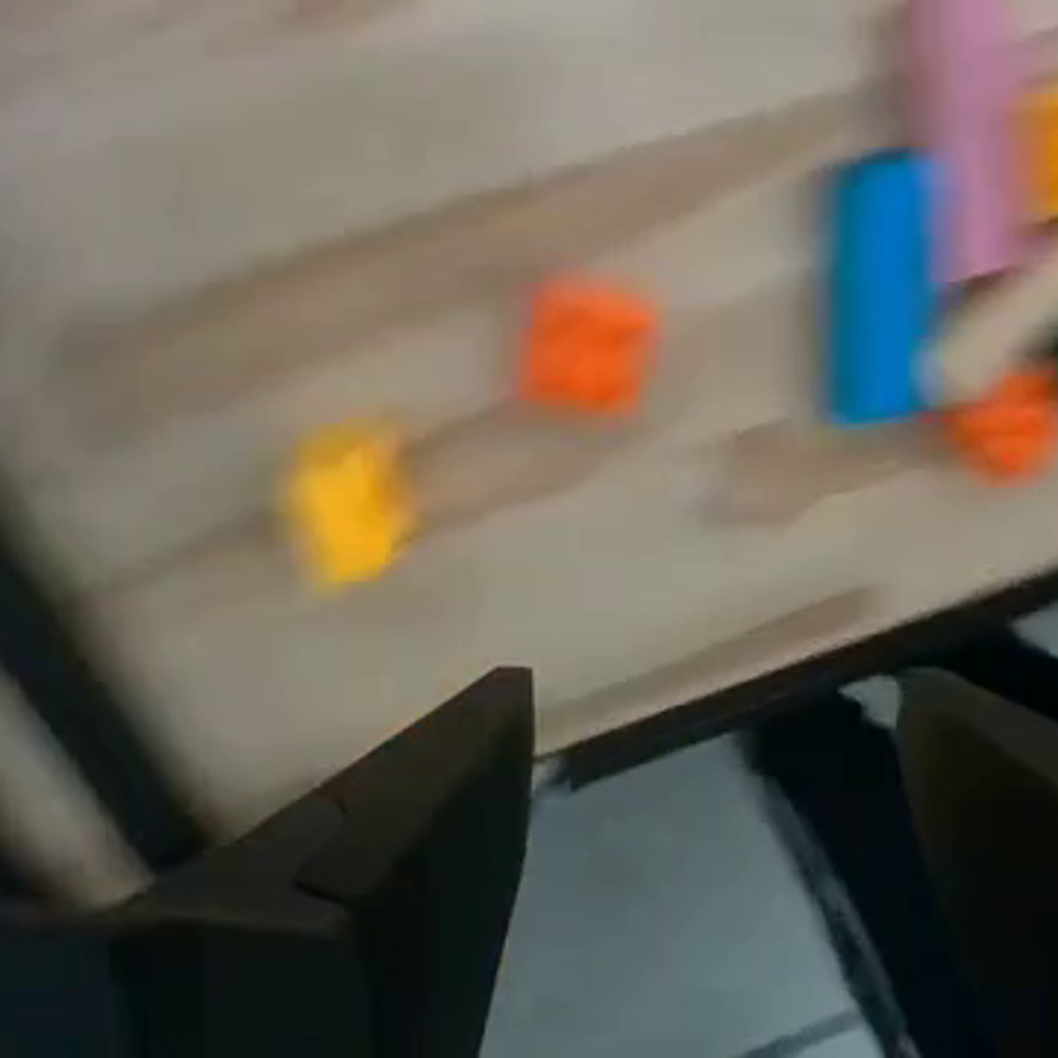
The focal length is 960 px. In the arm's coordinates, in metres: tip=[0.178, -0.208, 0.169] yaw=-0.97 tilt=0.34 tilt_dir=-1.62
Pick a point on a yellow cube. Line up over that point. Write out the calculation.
Yellow cube: pixel (342, 504)
Spot straight below the gripper: (494, 274)
Gap right in the image: about -0.047 m
Gap up in the image: about -0.044 m
Image right, in the arm's axes = (cos(yaw), sin(yaw)) = (cos(-0.97), sin(-0.97)) = (0.565, -0.825)
Image up, in the arm's axes = (-sin(yaw), cos(yaw)) = (0.825, 0.565)
Move = gap right * image right + gap up * image up = -0.047 * (0.565, -0.825) + (-0.044) * (0.825, 0.565) = (-0.063, 0.014) m
Target = tip + move = (0.178, -0.208) + (-0.063, 0.014) = (0.115, -0.194) m
Distance to move = sqrt((-0.063)^2 + 0.014^2) = 0.065 m
Lined up before the move (within 0.02 m)? 0.065 >= 0.02, so no
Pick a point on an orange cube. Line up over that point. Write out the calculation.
Orange cube: pixel (586, 342)
Spot straight below the gripper: (494, 274)
Gap right in the image: about 0.021 m
Gap up in the image: about -0.016 m
Image right, in the arm's axes = (cos(yaw), sin(yaw)) = (cos(-0.97), sin(-0.97)) = (0.565, -0.825)
Image up, in the arm's axes = (-sin(yaw), cos(yaw)) = (0.825, 0.565)
Move = gap right * image right + gap up * image up = 0.021 * (0.565, -0.825) + (-0.016) * (0.825, 0.565) = (-0.001, -0.026) m
Target = tip + move = (0.178, -0.208) + (-0.001, -0.026) = (0.177, -0.234) m
Distance to move = sqrt((-0.001)^2 + (-0.026)^2) = 0.026 m
Lined up before the move (within 0.02 m)? 0.026 >= 0.02, so no
